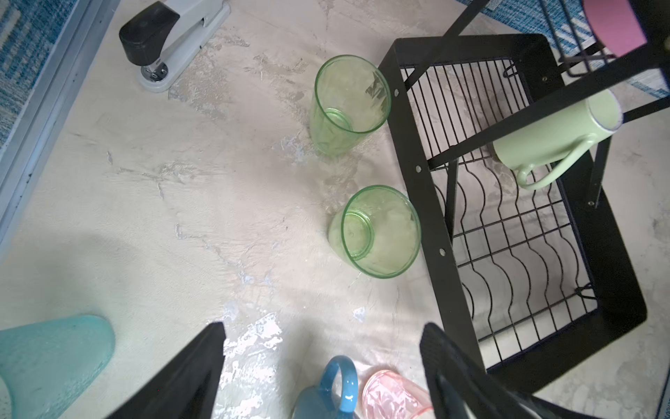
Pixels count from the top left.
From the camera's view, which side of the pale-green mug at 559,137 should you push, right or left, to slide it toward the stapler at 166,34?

right

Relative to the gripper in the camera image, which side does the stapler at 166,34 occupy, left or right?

left

